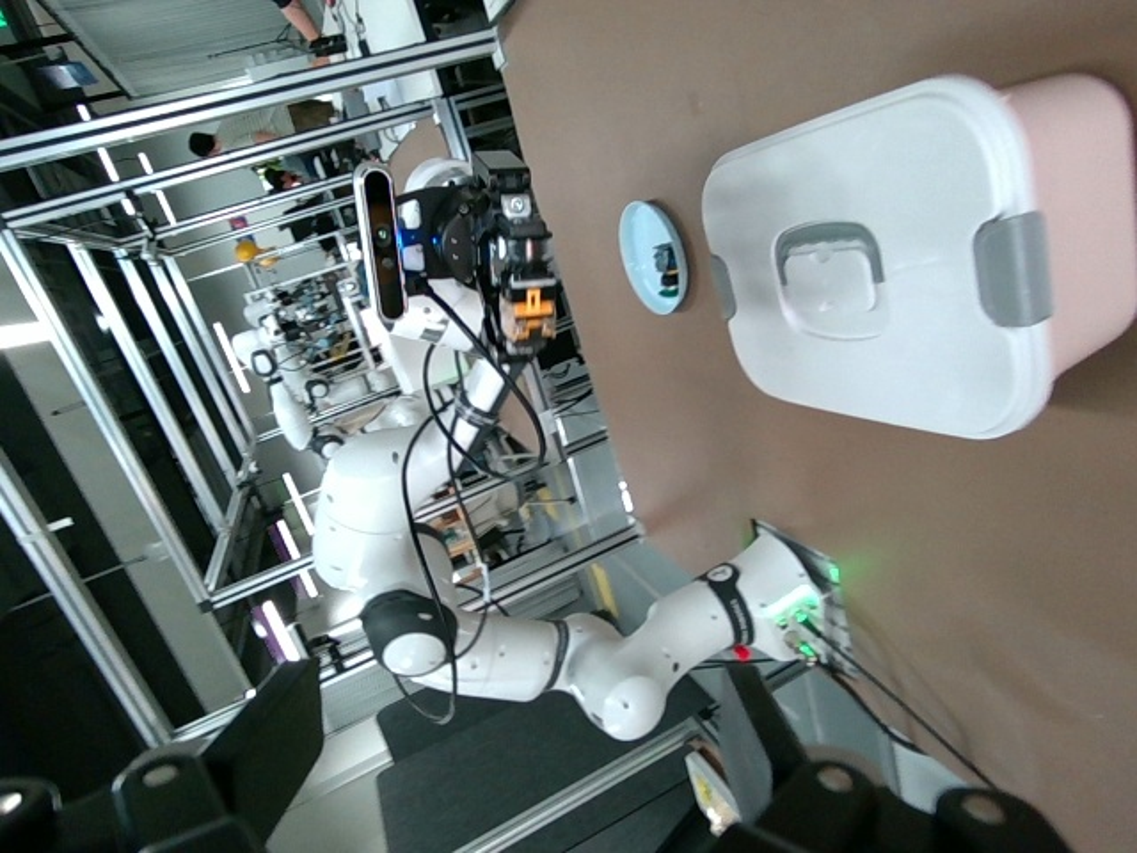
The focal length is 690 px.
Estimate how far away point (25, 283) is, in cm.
184.7
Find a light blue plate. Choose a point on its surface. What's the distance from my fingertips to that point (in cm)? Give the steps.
Where the fingertips would meet: at (527, 679), depth ~ 16.4 cm
Light blue plate: at (652, 256), depth ~ 110.0 cm
Forward = object depth - fingertip depth = 110.0 - 16.4 = 93.6 cm
Right of the fingertips ~ 13.8 cm
Down from the fingertips ~ -33.6 cm
Straight-line distance = sqrt(forward**2 + right**2 + down**2) = sqrt(93.6**2 + 13.8**2 + (-33.6)**2) = 100.4 cm
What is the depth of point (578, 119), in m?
1.19
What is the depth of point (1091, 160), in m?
0.43
